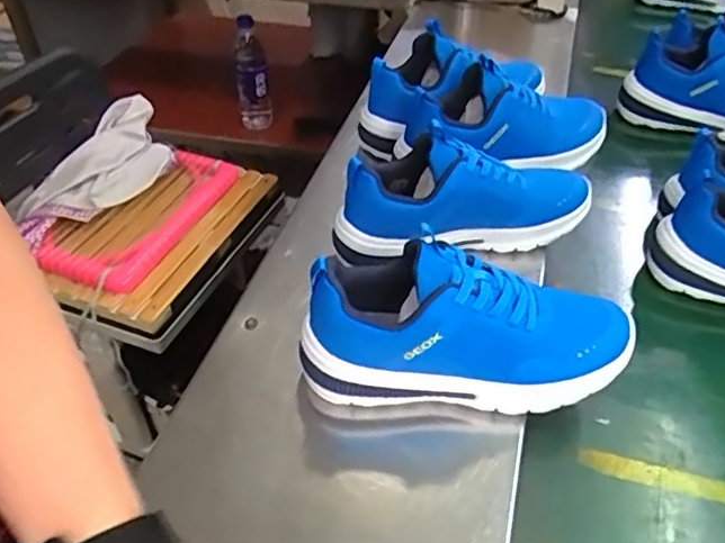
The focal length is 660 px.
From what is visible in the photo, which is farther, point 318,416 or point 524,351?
point 318,416

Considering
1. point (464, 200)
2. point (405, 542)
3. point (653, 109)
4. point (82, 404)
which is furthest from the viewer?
point (653, 109)

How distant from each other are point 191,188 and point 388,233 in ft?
2.00

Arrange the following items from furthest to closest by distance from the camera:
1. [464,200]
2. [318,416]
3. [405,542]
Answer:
1. [464,200]
2. [318,416]
3. [405,542]

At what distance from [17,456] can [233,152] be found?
116.8 centimetres

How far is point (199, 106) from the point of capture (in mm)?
1465

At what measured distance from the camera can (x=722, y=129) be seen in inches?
34.12

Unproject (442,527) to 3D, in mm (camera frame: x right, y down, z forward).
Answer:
(54, 171, 438)

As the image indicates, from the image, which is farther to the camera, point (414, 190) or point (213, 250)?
point (213, 250)

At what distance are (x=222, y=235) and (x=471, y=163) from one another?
1.814ft

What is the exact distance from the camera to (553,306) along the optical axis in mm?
497

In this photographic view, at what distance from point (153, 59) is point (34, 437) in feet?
4.69

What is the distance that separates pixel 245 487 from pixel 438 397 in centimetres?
15.6

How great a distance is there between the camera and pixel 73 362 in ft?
1.00

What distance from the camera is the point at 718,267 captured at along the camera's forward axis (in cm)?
62.1

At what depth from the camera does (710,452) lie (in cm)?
51.9

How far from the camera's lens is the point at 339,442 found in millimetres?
546

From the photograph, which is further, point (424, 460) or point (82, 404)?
point (424, 460)

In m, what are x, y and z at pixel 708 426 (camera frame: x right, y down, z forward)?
(0.284, 0.127, 0.538)

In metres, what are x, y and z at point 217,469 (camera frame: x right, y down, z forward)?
(-0.104, 0.143, 0.474)

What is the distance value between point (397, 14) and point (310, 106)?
560mm

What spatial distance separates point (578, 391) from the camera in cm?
49.3

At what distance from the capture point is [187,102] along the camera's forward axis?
1.47m
